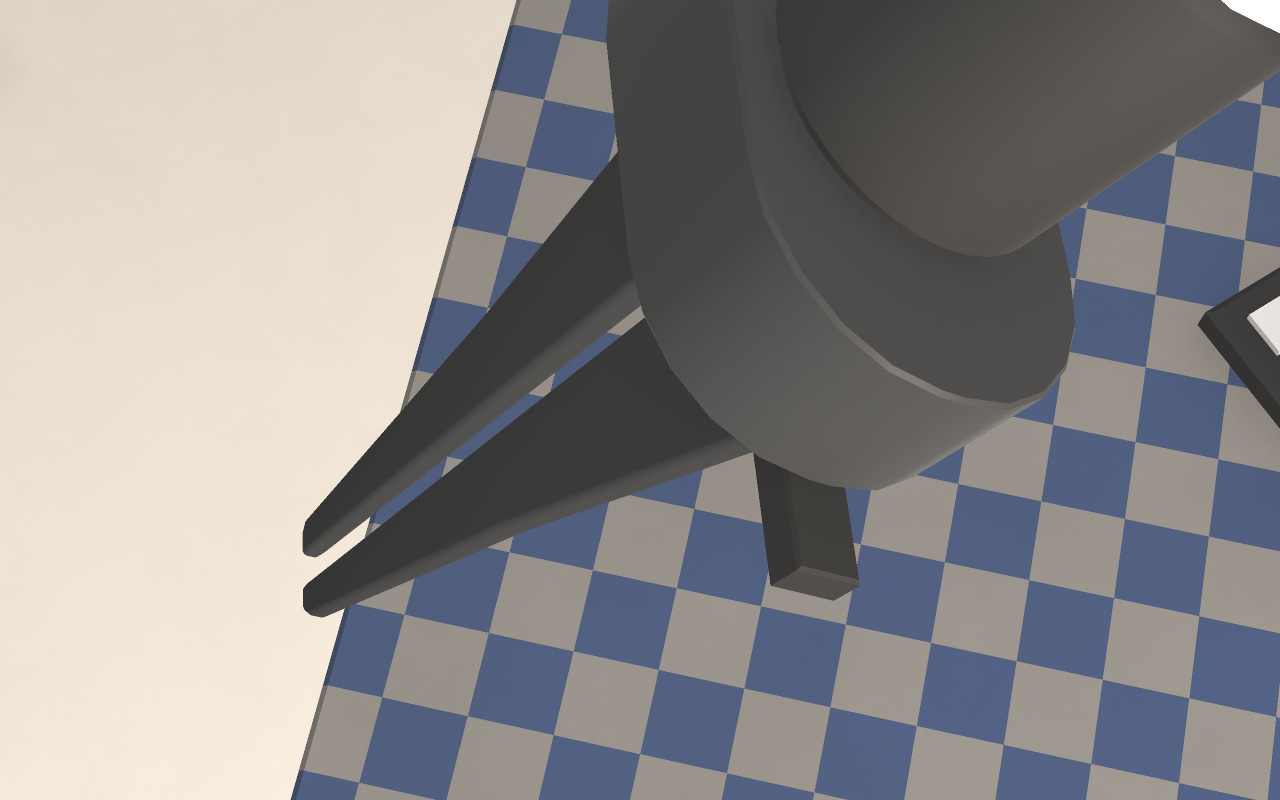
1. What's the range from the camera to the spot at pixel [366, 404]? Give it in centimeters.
147.3
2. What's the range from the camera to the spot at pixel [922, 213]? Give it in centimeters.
25.4
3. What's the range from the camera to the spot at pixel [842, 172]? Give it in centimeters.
25.5
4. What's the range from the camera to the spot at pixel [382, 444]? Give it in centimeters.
36.1
